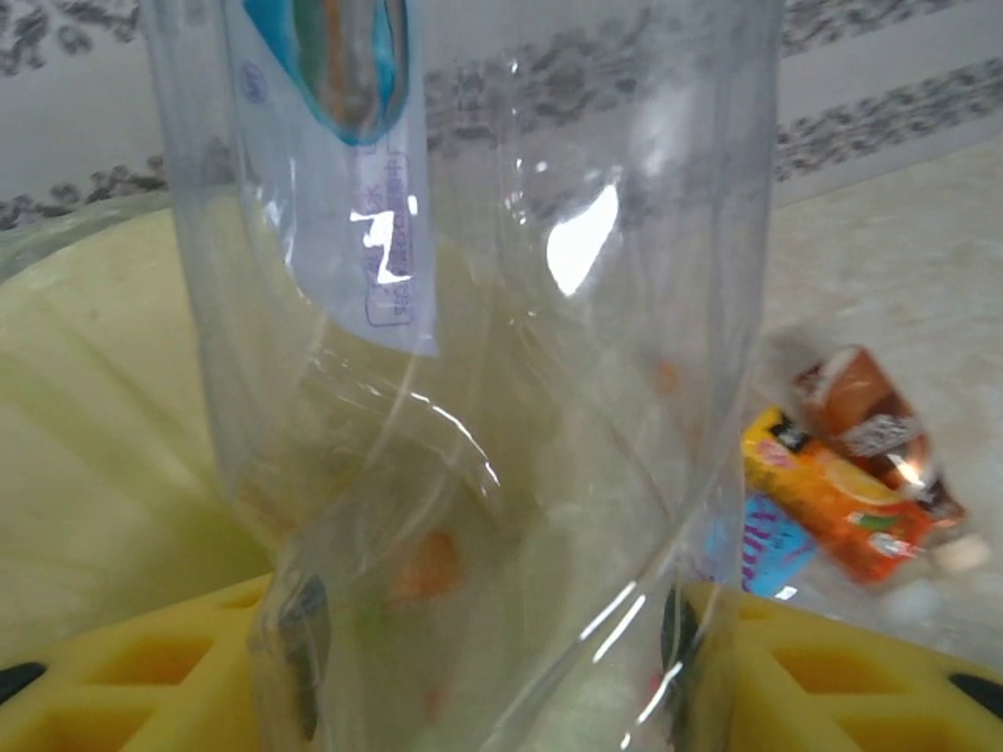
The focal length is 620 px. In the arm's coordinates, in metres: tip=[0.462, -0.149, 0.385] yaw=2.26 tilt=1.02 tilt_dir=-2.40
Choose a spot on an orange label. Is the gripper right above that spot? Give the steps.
Orange label: pixel (865, 525)
Going straight down, the gripper lands at: (541, 729)
Gap right in the image ≈ 0.211 m
Gap up in the image ≈ 0.110 m
Image right, in the arm's axes = (cos(yaw), sin(yaw)) = (cos(2.26), sin(2.26)) = (-0.636, 0.772)
Image up, in the arm's axes = (-sin(yaw), cos(yaw)) = (-0.772, -0.636)
Move = gap right × image right + gap up × image up = 0.211 × (-0.636, 0.772) + 0.110 × (-0.772, -0.636) = (-0.219, 0.093) m
Goal = tip + move = (0.462, -0.149) + (-0.219, 0.093) = (0.243, -0.056) m
Distance to move = √((-0.219)² + 0.093²) = 0.238 m
Lined up (within 0.02 m)? 0.238 ≥ 0.02, so no
